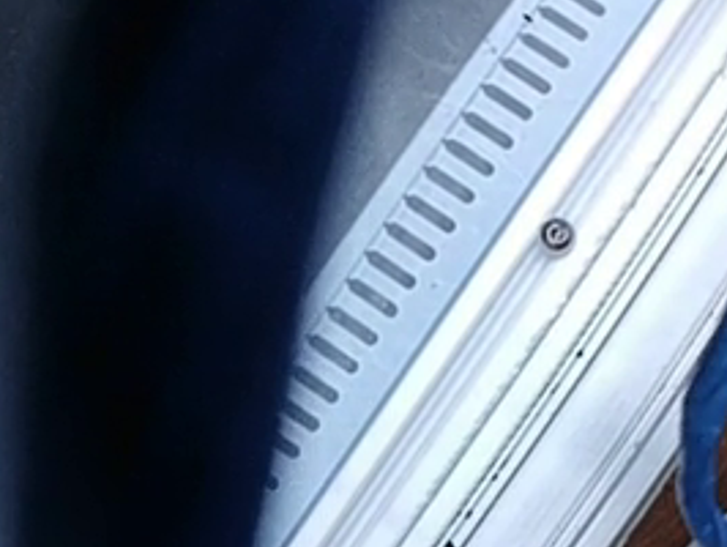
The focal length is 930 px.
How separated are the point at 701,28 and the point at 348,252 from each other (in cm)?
14.1

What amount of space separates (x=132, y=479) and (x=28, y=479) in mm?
39

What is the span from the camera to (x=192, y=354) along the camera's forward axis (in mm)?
300

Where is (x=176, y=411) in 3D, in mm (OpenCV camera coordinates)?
(-62, 45, 299)

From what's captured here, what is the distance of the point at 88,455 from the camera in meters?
0.300

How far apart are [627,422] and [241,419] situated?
0.408 feet

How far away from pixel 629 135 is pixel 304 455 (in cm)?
14.8

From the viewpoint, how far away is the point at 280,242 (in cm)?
30.0

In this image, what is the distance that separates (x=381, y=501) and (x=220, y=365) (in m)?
0.068

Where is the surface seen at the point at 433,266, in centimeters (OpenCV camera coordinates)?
(2.2, -0.2, 29.5)

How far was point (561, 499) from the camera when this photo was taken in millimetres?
286

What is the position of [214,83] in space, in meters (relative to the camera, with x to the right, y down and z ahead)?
(-0.050, -0.064, 0.306)

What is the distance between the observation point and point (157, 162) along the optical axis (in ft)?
1.003

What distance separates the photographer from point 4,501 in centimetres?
30.2

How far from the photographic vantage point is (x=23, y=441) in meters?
0.303

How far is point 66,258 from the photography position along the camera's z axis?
306 millimetres

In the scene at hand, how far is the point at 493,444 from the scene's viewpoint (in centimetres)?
28.9

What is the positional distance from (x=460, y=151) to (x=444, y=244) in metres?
0.031
